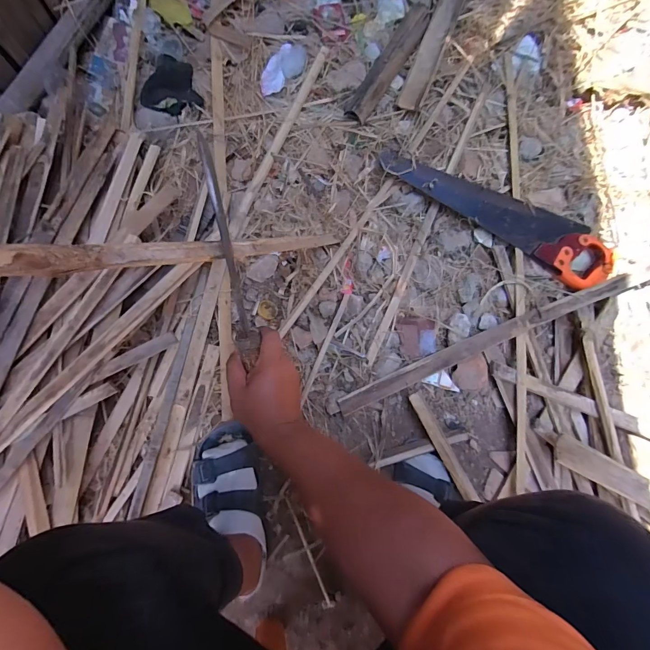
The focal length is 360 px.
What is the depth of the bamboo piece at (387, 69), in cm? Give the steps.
Opposite edges: (430, 0), (350, 118)
Real size: about 29.9 cm
Apparent size = sqrt((430 - 350)^2 + (118 - 0)^2) = 143 px
Depth = focal length * real size / apparent size = 360 * 29.9 / 143 = 75.3 cm
